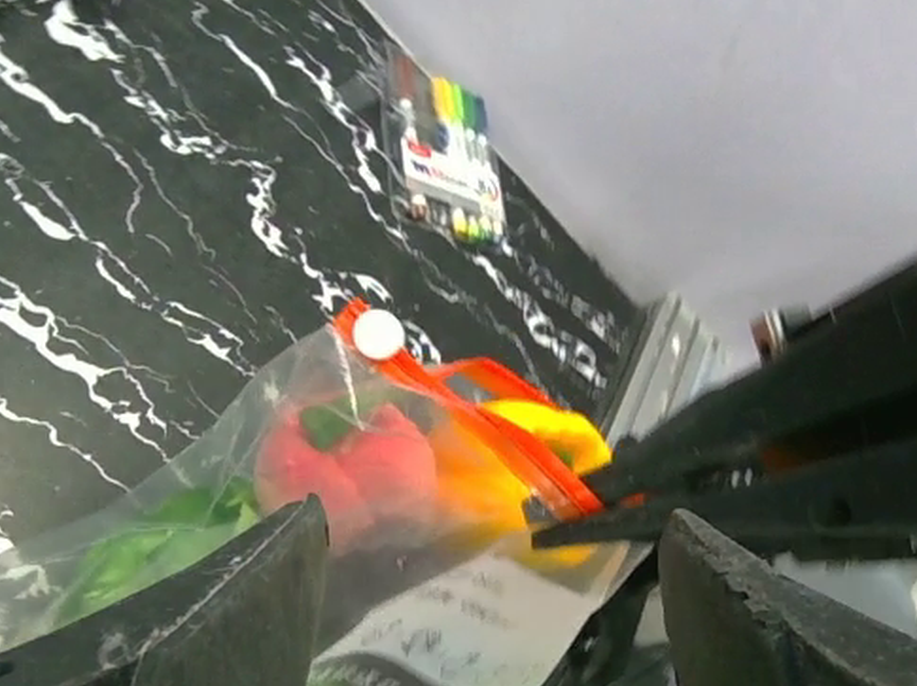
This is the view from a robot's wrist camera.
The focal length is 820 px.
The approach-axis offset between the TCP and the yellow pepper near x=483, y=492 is 5.2 centimeters.
